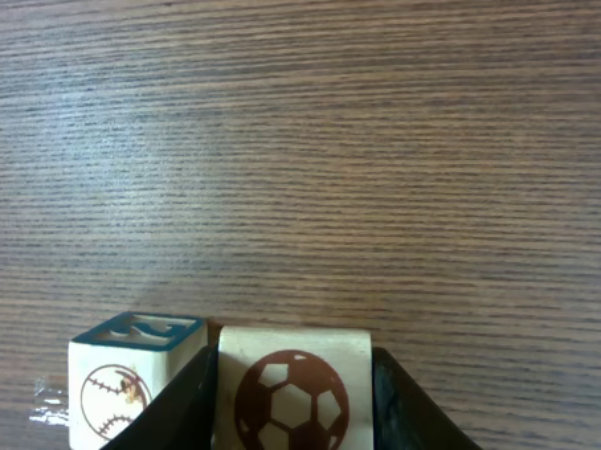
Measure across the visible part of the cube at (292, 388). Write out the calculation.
Real size ≈ 3.0 cm
Opposite edges: (219, 388), (371, 388)
Apparent size = 371 - 219 = 152 px
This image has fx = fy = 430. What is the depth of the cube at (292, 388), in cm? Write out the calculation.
Distance from the camera = focal length · real size / apparent size = 430 · 3.0 / 152 = 8.5 cm
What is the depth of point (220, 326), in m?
0.137
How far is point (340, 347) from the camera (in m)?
0.085
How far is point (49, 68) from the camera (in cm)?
14.4
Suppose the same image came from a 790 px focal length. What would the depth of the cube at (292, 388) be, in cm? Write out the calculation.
Distance from the camera = focal length · real size / apparent size = 790 · 3.0 / 152 = 15.6 cm
